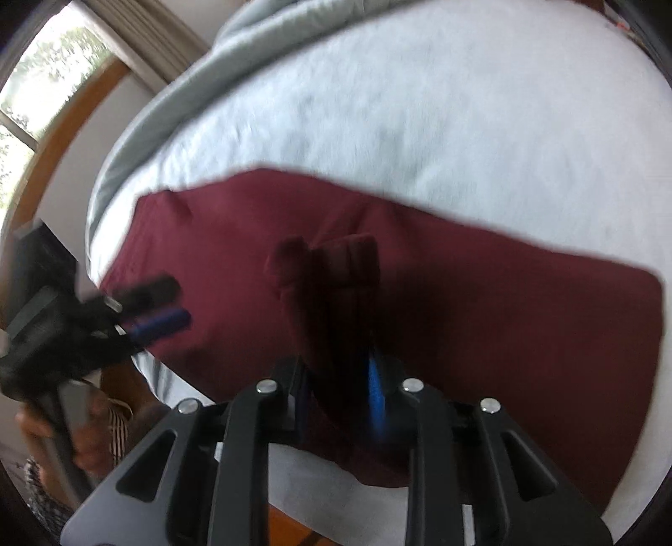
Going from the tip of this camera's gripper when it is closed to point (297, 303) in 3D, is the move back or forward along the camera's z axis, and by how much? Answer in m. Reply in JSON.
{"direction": "back", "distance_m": 0.038}

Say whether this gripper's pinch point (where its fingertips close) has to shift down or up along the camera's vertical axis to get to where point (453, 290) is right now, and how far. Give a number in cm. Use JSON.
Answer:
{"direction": "up", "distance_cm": 3.0}

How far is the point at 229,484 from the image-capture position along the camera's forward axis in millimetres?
40

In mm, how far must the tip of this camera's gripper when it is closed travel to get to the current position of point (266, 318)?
70

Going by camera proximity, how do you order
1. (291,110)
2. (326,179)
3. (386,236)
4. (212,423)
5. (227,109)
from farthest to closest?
(227,109)
(291,110)
(326,179)
(386,236)
(212,423)

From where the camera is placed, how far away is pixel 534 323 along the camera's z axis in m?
0.117

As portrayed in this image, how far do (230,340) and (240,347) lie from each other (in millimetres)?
12

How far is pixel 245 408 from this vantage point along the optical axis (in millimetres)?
67

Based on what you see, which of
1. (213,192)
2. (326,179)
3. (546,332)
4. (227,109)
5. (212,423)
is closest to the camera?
(212,423)

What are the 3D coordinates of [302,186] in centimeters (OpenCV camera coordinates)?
(-3.2, -8.2, 21.8)

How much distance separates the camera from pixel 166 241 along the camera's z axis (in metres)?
0.260

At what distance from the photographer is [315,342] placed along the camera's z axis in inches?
3.75

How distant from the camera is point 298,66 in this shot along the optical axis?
1.273ft

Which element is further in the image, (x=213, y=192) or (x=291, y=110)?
(x=291, y=110)

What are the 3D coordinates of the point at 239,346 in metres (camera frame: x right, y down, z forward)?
(-0.072, 0.049, 0.174)

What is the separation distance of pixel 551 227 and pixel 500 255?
54mm

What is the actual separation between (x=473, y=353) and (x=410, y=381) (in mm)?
66

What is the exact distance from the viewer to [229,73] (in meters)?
0.424

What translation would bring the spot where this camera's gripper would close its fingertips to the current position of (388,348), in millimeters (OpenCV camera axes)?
(27, 3, 10)

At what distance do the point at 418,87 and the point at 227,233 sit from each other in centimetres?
28.3

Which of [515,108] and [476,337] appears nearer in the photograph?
[476,337]

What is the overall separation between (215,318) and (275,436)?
0.485ft

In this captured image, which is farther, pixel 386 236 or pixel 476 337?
pixel 386 236

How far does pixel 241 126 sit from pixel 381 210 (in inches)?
12.44

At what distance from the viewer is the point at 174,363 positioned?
19.2 cm

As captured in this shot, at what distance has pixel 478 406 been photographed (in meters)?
0.067

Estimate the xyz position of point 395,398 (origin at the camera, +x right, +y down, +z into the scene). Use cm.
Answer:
(1.8, 3.9, 7.6)
